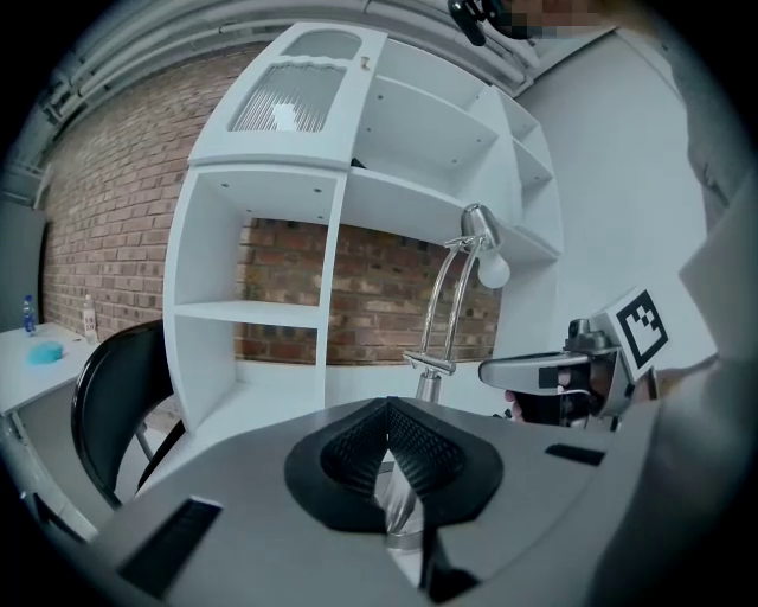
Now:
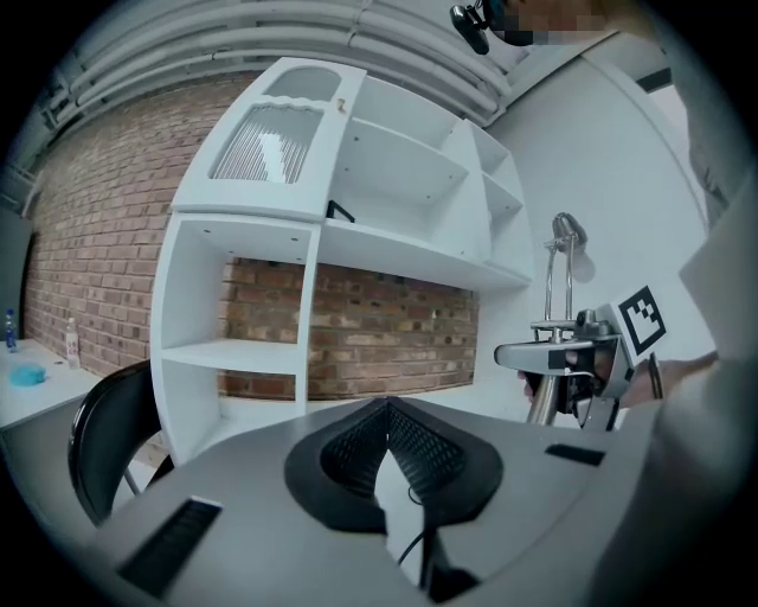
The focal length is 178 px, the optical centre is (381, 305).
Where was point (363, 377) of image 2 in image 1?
[381, 344]
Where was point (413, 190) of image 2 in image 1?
[439, 152]
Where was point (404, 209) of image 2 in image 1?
[429, 172]
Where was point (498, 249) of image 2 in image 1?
[528, 217]
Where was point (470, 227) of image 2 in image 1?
[500, 190]
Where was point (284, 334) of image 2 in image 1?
[303, 298]
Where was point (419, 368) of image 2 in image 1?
[439, 339]
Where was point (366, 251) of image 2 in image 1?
[391, 208]
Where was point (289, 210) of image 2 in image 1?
[313, 157]
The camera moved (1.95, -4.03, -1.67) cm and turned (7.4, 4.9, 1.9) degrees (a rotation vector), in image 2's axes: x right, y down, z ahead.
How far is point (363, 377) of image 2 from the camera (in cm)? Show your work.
Match in image 1: (381, 344)
Lens distortion: small
Corrected for the turn = (381, 344) rotated by (-7.4, -4.9, -1.9) degrees = (367, 369)
Disparity in y = 369 − 377 = -8 px, too small to triangulate
Estimated depth ≈ 61.3 cm
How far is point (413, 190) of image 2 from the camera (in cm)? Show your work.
Match in image 1: (439, 152)
Lens distortion: too large to triangulate
Estimated depth ≈ 57.9 cm
